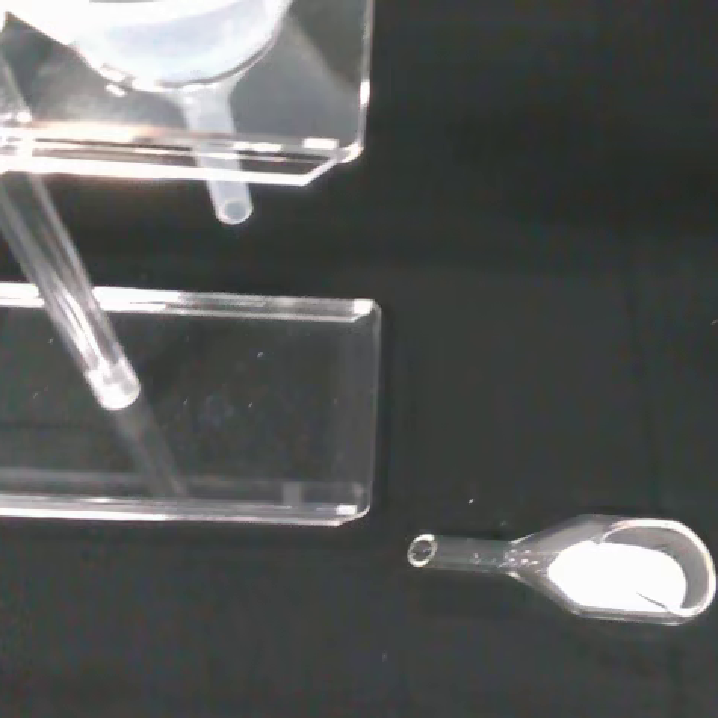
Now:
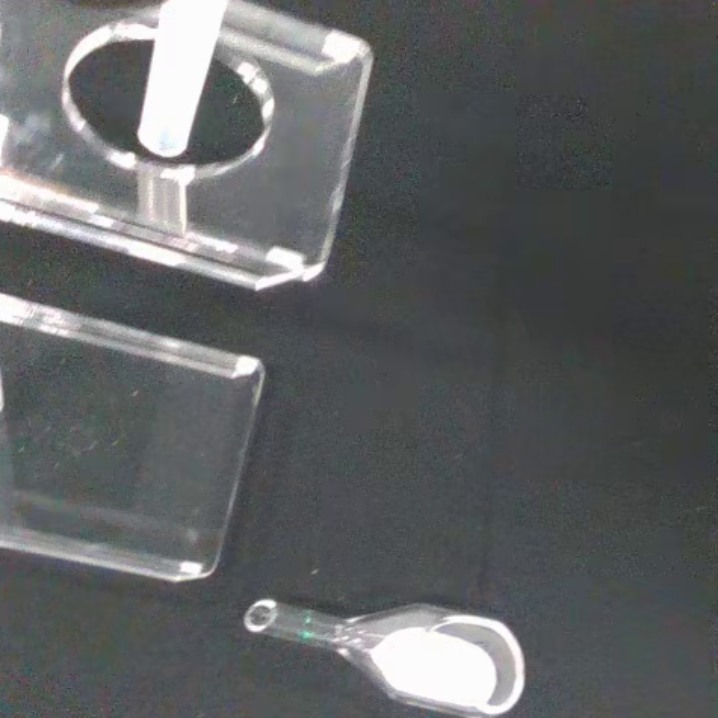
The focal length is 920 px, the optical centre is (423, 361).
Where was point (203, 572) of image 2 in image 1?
[358, 513]
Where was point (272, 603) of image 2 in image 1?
[432, 536]
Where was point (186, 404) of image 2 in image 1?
[313, 356]
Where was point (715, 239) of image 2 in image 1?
out of view
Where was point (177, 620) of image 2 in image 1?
[341, 566]
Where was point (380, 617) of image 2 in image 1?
[546, 534]
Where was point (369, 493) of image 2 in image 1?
[513, 412]
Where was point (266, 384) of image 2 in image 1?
[385, 322]
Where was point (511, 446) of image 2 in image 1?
[658, 339]
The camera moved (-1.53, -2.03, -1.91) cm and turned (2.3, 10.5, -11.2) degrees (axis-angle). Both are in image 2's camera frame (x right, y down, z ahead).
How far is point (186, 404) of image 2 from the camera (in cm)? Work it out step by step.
In image 1: (313, 356)
Lens distortion: small
Without the rotation = (313, 356) rotated by (-2.3, -10.5, 11.2) degrees = (137, 354)
Parallax in y = 354 − 404 = -50 px
Pixels from centre = 354 − 361 = -7 px
Depth = (focal length × move down − pixels from centre × move ahead) / parallax = (920 × (-2.03) − (-7) × (-1.91)) / (-50) = (-1867.6 − 13.37) / (-50) = -1880.97 / (-50) = 37.6 cm
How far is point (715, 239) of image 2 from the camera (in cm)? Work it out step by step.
In image 1: out of view, so can't triangulate
Depth by eye ≈ 53.6 cm
